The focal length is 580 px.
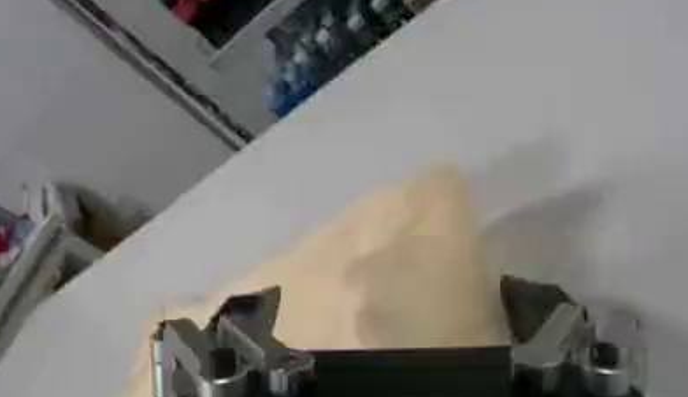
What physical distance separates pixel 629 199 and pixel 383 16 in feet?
3.62

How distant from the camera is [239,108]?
1860 millimetres

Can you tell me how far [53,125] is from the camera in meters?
2.47

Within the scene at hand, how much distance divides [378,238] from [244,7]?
111.9cm

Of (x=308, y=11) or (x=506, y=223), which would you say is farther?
(x=308, y=11)

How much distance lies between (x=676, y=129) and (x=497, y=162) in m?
0.09

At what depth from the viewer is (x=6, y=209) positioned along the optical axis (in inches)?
110.98

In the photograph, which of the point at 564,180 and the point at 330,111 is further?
the point at 330,111

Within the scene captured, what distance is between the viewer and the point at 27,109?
2428mm

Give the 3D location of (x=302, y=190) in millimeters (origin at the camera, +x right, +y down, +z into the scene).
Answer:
(-29, -6, 416)

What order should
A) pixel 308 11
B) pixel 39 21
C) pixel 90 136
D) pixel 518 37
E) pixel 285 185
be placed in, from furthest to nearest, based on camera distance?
pixel 90 136
pixel 39 21
pixel 308 11
pixel 285 185
pixel 518 37

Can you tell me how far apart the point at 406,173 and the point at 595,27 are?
0.13 m

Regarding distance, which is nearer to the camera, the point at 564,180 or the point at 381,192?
the point at 564,180

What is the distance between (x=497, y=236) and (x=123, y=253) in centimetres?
49.6

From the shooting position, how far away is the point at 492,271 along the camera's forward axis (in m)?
0.24

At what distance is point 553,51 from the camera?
298 mm

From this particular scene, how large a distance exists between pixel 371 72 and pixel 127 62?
78.02 inches

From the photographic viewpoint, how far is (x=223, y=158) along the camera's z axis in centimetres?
246.3

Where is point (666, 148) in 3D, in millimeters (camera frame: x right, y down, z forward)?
(122, -19, 211)

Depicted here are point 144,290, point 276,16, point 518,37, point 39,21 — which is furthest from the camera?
point 39,21

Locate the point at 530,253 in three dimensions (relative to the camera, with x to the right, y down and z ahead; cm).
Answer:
(7.5, 2.2, 23.0)

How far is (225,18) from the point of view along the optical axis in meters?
1.34

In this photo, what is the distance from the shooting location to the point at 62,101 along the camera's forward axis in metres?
2.38
